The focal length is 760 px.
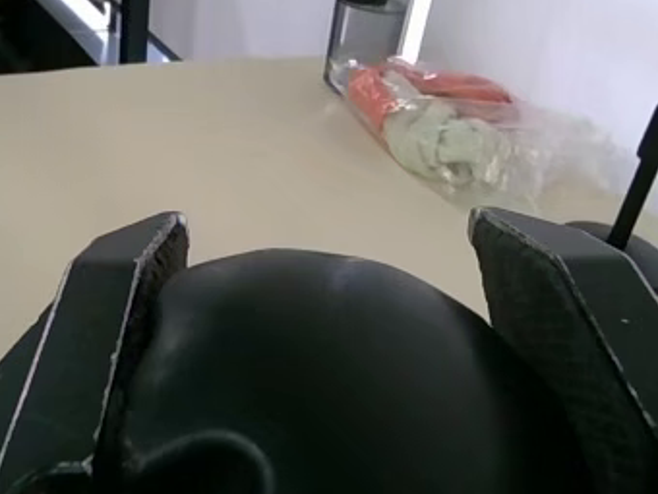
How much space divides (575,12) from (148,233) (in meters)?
0.91

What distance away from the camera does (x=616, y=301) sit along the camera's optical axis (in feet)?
0.23

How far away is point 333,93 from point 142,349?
89.4cm

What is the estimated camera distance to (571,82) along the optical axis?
91.2 cm

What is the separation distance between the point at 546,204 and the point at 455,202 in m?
0.09

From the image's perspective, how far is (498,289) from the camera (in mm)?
92

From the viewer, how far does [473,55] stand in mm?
1033

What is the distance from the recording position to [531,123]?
80.3 cm

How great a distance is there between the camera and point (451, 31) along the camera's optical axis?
106.1 centimetres

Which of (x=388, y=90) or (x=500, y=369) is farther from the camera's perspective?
(x=388, y=90)

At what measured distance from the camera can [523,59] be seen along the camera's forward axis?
0.96m

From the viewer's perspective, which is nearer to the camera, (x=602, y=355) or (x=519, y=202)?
(x=602, y=355)

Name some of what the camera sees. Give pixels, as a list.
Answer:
- black handle (343,477)

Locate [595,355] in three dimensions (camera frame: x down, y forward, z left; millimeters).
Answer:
(9, 69, -23)

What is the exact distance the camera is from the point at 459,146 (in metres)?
0.76

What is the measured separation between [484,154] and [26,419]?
725 mm

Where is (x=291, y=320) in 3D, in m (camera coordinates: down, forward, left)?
(0.007, 0.071, 0.004)

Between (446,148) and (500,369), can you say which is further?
(446,148)
